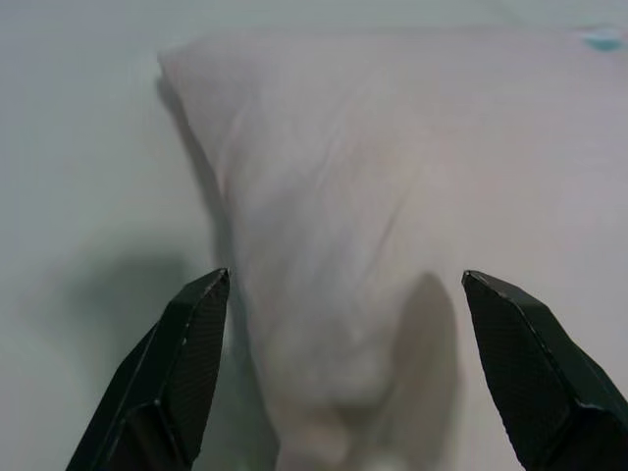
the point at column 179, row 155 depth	246 mm
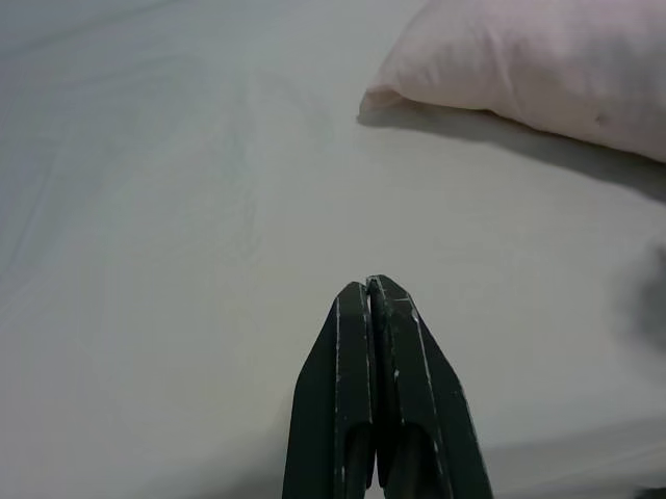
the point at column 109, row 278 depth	331 mm
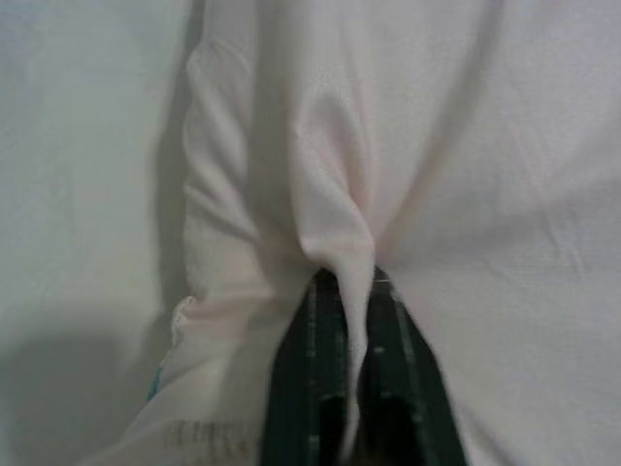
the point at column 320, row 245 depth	90 mm
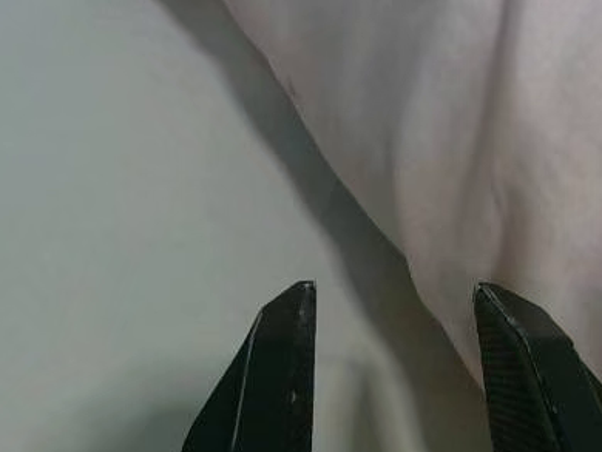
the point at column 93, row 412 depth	182 mm
